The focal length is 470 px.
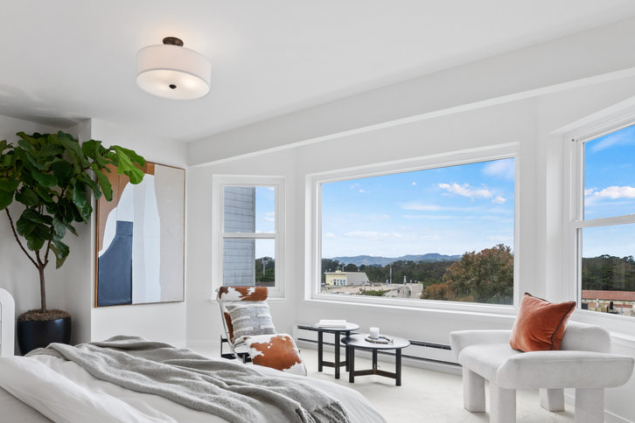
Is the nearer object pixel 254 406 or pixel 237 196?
pixel 254 406

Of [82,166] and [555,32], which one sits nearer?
[555,32]

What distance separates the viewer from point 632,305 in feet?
11.3

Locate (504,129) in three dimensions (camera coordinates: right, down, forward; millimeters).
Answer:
(1655, -706, 4483)

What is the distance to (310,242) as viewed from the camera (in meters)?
5.56

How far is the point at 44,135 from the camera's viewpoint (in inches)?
159

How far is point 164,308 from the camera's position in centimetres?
482

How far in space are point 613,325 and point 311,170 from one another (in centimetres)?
328

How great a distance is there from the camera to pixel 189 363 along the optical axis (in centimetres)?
190

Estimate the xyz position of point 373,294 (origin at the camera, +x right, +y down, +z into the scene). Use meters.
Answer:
(0.61, 0.95, 5.33)

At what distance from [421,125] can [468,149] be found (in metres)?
0.54

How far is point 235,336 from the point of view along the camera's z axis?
404 cm

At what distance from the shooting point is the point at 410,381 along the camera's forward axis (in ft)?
13.5

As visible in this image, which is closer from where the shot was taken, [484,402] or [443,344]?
[484,402]

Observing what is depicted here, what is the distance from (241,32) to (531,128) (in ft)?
8.99

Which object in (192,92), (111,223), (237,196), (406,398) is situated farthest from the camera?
(237,196)

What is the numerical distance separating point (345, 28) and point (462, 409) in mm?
2684

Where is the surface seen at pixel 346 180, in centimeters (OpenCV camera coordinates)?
(32, -33, 556)

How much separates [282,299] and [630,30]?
3.93m

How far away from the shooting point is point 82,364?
184 cm

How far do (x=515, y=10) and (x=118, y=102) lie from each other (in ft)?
9.86

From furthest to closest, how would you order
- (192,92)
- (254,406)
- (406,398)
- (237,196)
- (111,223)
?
(237,196)
(111,223)
(406,398)
(192,92)
(254,406)

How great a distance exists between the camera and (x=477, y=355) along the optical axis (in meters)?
3.20
